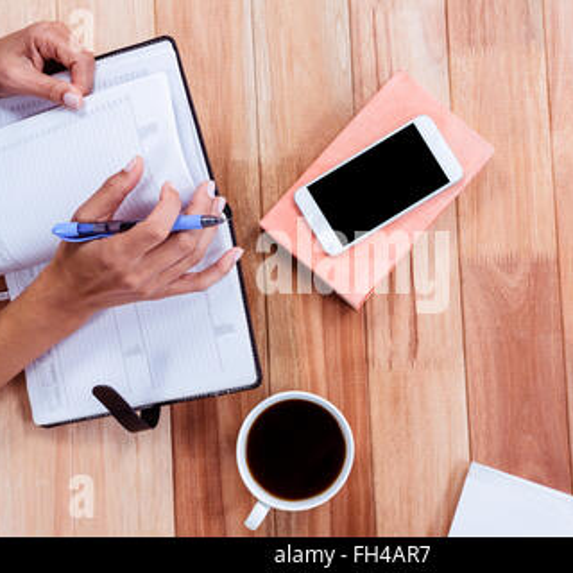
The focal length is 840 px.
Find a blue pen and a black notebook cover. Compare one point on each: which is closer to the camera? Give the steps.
Blue pen: pixel (126, 224), depth ≈ 64.4 cm
Black notebook cover: pixel (240, 276), depth ≈ 71.0 cm
Depths: 64.4 < 71.0
Answer: blue pen
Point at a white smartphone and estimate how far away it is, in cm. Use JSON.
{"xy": [378, 185], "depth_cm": 73.4}
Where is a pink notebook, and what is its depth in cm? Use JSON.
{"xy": [401, 230], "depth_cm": 73.7}
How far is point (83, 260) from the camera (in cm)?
63.8
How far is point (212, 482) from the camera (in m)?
0.746
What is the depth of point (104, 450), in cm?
75.0
